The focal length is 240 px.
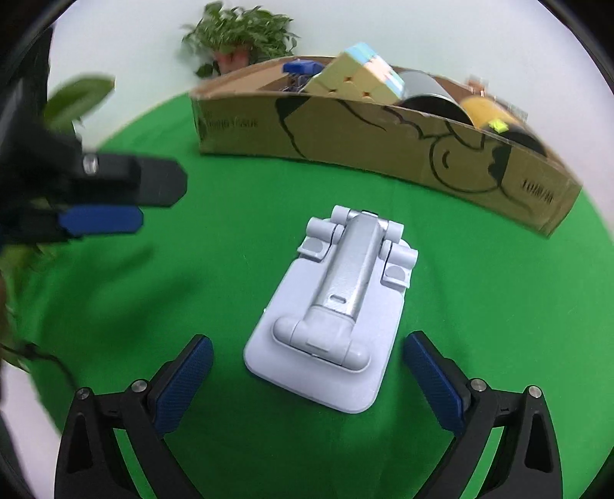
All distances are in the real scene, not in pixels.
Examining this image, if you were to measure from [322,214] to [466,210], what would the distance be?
0.474ft

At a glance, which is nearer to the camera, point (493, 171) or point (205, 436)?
point (205, 436)

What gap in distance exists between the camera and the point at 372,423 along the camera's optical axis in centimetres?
9.9

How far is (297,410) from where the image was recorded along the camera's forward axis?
0.105 m

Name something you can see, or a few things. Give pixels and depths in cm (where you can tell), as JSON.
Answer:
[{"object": "pastel puzzle cube", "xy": [356, 79], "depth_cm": 14.5}, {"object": "long shallow brown cardboard box", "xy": [384, 137], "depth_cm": 18.1}, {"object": "grey can", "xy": [430, 89]}, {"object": "green cloth", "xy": [237, 246], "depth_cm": 16.6}, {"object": "yellow can", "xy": [491, 111]}]

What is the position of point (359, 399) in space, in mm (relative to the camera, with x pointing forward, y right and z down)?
(100, 24, 65)

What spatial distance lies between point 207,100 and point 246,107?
2.06 inches

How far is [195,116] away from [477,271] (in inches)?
13.13

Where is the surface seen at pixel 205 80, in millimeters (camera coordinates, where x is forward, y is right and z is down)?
(727, -461, -824)

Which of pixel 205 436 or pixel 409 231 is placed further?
pixel 409 231

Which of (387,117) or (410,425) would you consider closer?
(410,425)

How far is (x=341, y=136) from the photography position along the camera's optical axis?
19.4 centimetres

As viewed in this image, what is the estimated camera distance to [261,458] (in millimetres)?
89

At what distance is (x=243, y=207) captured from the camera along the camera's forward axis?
191mm

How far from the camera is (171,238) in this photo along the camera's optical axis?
6.77 inches

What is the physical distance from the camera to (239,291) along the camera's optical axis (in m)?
0.144

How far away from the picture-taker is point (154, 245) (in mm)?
168

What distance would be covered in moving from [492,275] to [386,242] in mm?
104
